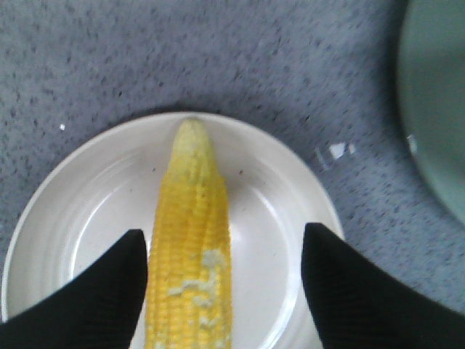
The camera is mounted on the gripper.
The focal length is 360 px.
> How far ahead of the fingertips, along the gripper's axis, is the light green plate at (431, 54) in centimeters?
11.5 centimetres
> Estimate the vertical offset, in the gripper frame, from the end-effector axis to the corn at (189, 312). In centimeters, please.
Down 6.4 centimetres
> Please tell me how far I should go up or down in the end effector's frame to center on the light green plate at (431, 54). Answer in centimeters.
Up 5.1 centimetres
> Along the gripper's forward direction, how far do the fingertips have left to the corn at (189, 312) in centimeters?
3.8 centimetres
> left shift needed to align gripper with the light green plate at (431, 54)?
No
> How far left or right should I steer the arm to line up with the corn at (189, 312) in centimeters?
Left 1.7 centimetres
